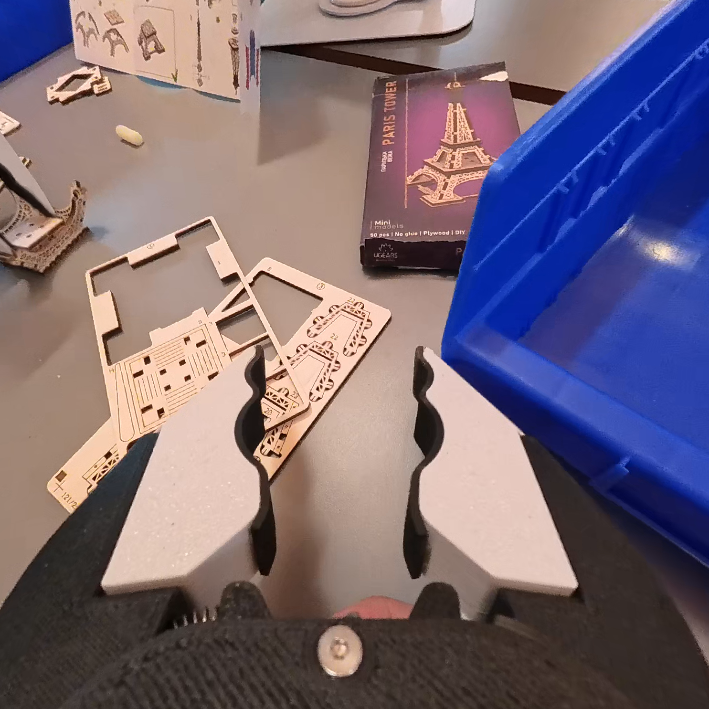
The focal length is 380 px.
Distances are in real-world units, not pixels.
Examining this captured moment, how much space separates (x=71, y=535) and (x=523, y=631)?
0.247 ft

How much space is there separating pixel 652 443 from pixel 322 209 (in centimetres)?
21.8

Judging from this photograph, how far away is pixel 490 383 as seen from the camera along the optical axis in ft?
0.433

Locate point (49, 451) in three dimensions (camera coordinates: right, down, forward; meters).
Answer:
(-0.152, 0.049, 0.182)

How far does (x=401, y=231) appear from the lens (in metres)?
0.213

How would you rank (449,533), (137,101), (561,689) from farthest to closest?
(137,101)
(449,533)
(561,689)

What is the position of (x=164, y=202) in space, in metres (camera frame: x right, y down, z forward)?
(-0.138, -0.108, 0.283)

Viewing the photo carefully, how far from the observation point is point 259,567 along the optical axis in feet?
0.242

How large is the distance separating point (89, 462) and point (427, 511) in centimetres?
17.5

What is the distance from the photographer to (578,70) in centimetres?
31.1

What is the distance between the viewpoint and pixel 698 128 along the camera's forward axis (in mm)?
230

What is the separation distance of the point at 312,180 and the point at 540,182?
0.639 feet

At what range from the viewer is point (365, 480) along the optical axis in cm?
16.0

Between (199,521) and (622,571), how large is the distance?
2.86 inches

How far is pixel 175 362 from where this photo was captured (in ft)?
0.648

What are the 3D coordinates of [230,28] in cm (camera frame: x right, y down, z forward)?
(-9.9, -25.7, 32.4)

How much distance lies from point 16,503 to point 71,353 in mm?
84

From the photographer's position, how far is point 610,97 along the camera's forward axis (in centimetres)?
12.3

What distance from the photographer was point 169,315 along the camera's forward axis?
0.731 feet

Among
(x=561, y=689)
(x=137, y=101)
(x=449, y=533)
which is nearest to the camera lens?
(x=561, y=689)

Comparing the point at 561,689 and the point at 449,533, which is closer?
the point at 561,689

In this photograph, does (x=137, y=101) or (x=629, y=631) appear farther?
(x=137, y=101)
